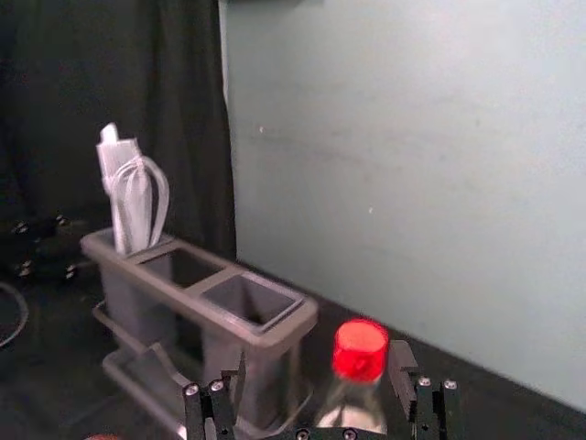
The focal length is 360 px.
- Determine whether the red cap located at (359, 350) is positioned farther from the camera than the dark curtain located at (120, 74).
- No
